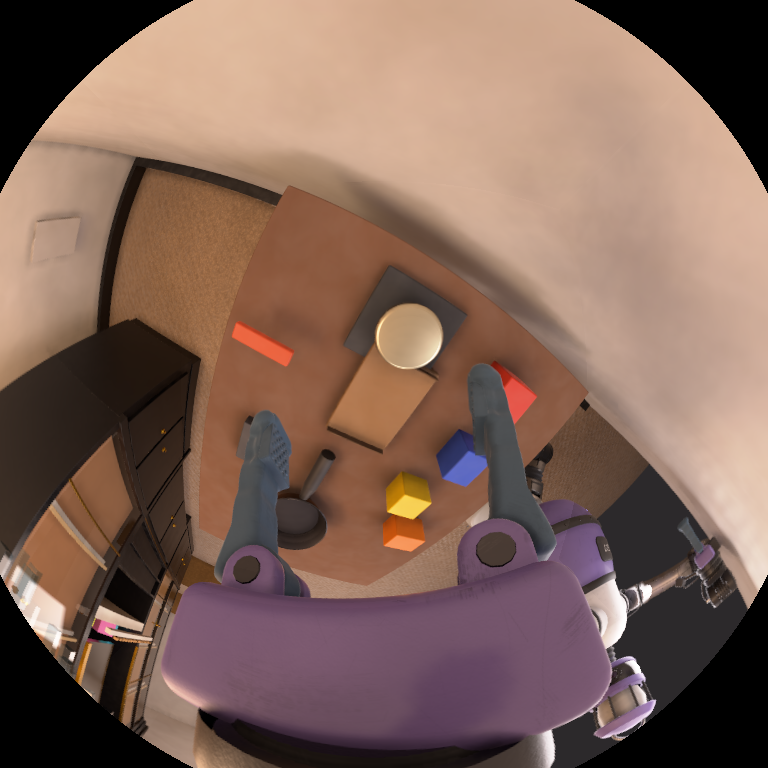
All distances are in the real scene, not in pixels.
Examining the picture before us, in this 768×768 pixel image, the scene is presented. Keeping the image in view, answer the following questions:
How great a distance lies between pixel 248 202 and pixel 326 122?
40.76 inches

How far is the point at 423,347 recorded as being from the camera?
24.2 centimetres

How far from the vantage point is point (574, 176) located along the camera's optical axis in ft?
0.207

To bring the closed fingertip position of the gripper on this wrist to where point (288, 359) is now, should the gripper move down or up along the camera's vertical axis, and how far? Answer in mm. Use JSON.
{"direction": "up", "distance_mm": 38}

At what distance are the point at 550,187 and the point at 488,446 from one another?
0.421ft

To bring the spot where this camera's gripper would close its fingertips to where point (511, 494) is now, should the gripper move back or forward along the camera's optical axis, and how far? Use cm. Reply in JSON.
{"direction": "back", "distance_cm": 7.5}

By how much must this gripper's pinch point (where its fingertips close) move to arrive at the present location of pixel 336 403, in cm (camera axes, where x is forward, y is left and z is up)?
(18.1, 5.3, -1.0)

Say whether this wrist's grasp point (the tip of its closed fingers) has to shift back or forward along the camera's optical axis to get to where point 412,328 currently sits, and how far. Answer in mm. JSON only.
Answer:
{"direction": "forward", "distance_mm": 99}

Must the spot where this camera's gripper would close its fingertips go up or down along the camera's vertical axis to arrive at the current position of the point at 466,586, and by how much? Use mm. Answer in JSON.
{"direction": "down", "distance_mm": 21}

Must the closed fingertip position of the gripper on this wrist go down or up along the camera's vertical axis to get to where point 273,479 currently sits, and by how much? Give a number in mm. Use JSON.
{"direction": "down", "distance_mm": 29}

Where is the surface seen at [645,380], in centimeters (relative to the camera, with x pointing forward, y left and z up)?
(19.0, -30.4, 0.4)

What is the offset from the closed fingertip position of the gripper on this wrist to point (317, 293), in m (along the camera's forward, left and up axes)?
(0.122, 0.064, 0.110)

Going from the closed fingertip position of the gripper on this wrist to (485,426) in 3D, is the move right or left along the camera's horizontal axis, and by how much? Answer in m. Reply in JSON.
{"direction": "right", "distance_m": 0.045}

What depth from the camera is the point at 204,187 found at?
2.392ft

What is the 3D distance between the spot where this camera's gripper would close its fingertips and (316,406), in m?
0.200

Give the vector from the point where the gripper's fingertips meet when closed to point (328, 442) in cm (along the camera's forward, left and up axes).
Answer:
(20.9, 7.0, -6.7)

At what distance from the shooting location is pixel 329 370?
296mm

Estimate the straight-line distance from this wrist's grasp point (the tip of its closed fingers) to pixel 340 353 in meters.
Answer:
0.166

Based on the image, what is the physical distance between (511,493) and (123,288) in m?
1.846

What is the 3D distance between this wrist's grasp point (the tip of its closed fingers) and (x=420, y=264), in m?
0.182
